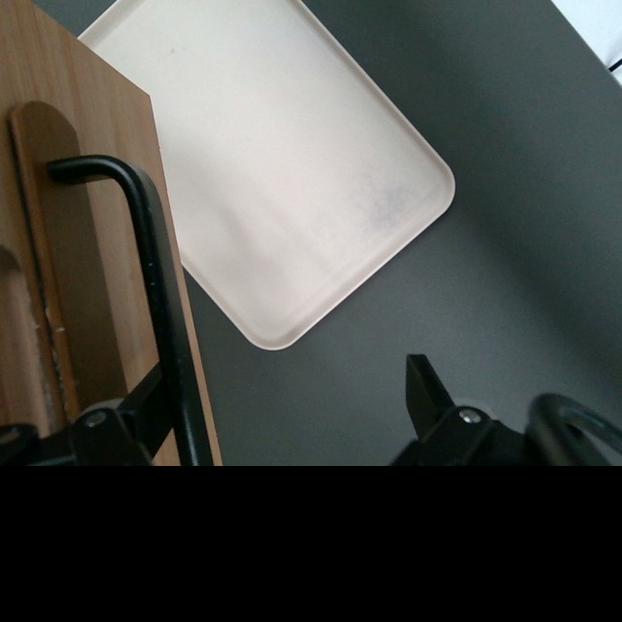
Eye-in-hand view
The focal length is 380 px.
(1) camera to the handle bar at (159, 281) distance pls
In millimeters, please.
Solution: 125 mm
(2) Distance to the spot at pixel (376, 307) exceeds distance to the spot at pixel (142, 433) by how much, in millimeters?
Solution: 281 mm
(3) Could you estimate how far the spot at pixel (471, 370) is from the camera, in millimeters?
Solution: 388 mm
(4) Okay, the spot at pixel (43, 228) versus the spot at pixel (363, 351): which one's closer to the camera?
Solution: the spot at pixel (43, 228)
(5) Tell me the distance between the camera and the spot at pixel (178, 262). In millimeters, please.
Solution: 210 mm
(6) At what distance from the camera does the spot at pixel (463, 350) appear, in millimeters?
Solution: 387 mm
